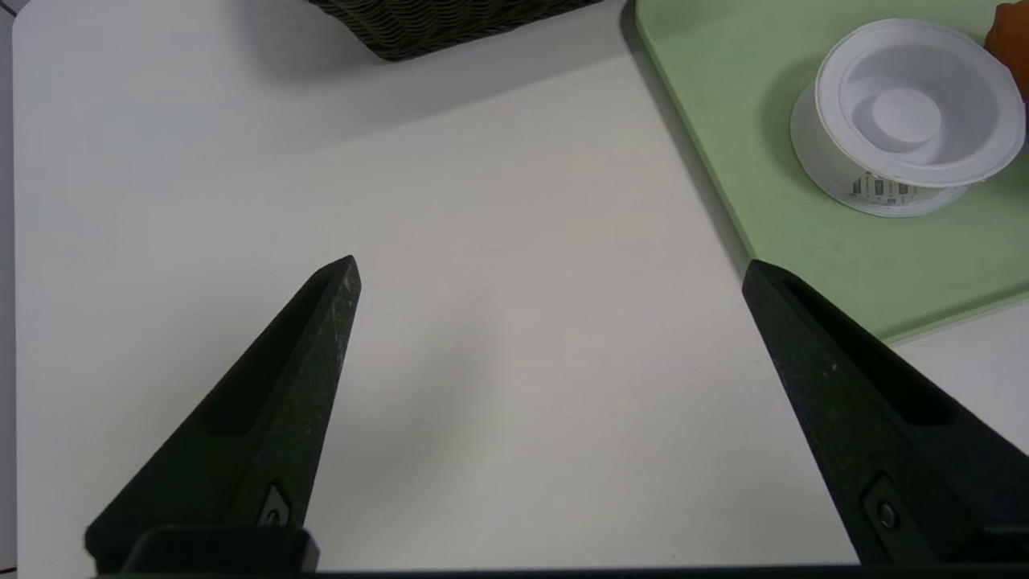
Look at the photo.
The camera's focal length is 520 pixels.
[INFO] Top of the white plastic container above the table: 4 centimeters
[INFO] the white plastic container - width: 10 centimeters
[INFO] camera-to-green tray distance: 33 centimeters
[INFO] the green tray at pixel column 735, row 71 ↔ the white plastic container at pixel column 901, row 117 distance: 10 centimeters
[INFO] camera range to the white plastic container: 29 centimeters
